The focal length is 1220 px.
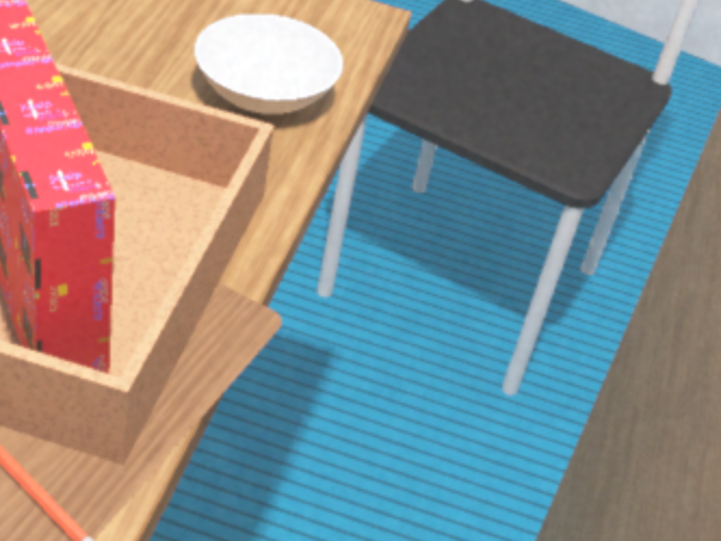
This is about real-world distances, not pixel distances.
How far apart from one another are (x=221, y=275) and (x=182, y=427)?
151mm

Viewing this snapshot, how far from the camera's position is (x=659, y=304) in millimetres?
1286

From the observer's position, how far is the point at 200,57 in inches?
43.25

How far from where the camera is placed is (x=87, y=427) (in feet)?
2.626

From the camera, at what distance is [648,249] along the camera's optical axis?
2483 mm

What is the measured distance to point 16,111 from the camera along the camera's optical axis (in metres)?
0.791

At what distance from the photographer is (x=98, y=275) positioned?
78.8 centimetres

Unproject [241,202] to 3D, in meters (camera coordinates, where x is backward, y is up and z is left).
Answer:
(-0.945, 0.053, 0.092)

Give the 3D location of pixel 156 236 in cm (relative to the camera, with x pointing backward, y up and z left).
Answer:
(-97.4, 2.7, 16.2)

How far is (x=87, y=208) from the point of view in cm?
74.4

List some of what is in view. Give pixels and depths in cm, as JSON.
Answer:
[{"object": "box", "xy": [31, 174], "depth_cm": 75.0}, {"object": "pencil", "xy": [42, 496], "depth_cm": 78.1}, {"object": "bowl", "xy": [267, 61], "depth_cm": 116.5}]

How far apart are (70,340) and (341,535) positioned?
113.4 centimetres

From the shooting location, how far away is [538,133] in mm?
1926
